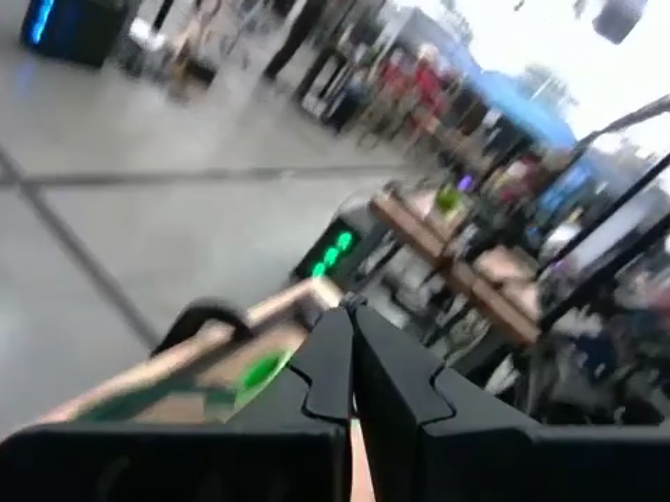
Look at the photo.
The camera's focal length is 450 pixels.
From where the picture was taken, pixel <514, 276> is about 78.9 inches away.
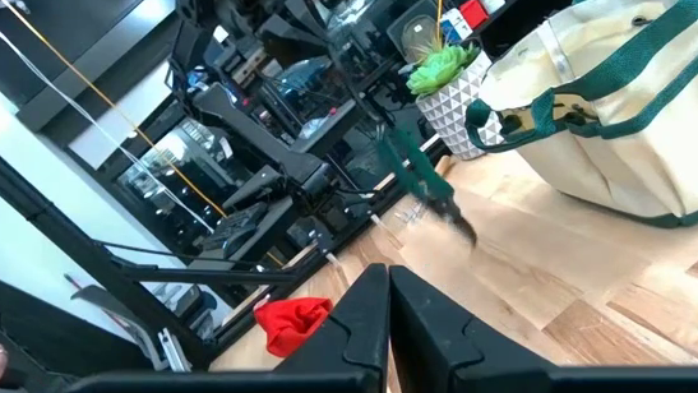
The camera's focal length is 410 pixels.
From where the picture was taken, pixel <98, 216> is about 142.1 inches away.
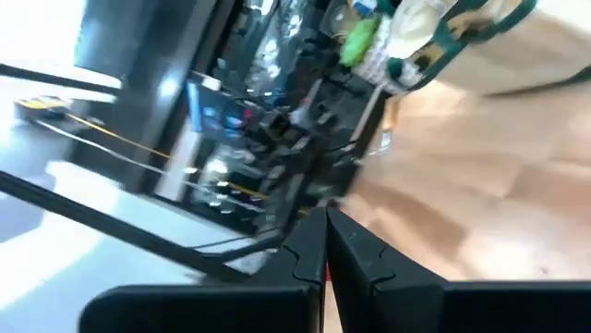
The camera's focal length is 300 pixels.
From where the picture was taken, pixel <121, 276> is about 133.1 inches away.
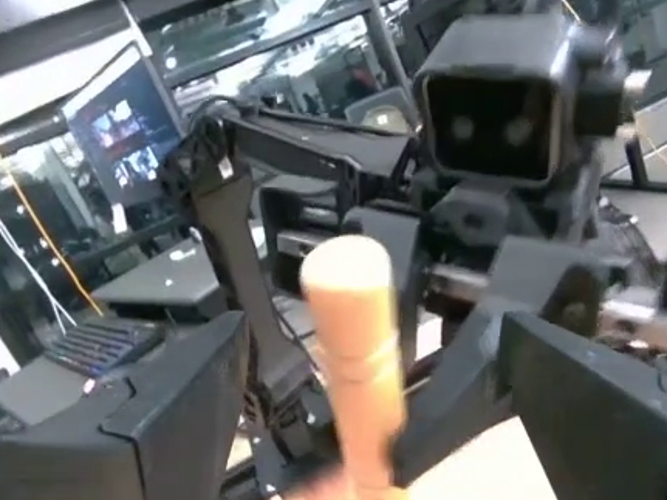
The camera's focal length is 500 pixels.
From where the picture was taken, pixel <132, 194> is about 54.5 inches away.
